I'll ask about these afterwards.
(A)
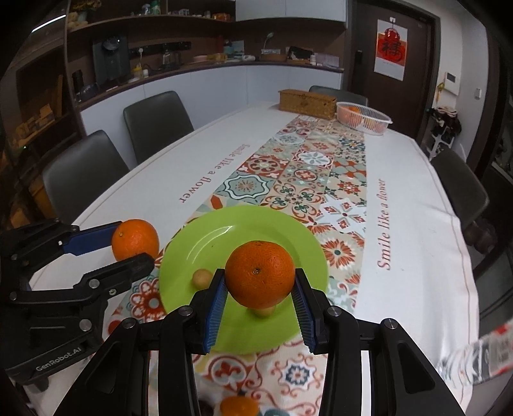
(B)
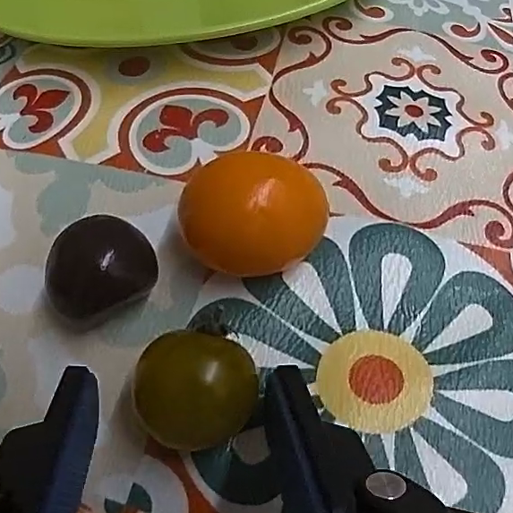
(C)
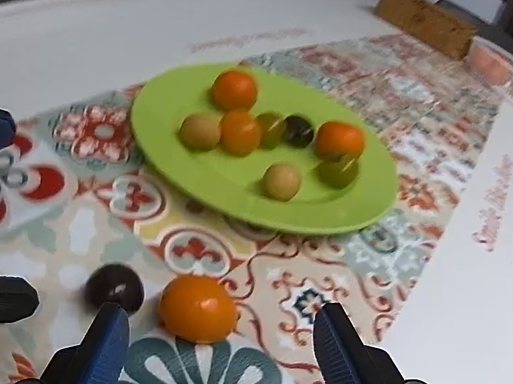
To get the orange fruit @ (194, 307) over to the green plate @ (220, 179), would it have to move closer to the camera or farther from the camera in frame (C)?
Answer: Farther.
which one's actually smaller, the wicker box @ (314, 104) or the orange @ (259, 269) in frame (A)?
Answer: The orange.
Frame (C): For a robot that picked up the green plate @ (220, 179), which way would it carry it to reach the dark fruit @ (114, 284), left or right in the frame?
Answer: Left.
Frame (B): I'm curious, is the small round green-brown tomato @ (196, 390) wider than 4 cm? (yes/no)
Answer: No.
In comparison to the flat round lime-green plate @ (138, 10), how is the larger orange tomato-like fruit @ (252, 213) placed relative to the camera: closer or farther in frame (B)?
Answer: Closer.
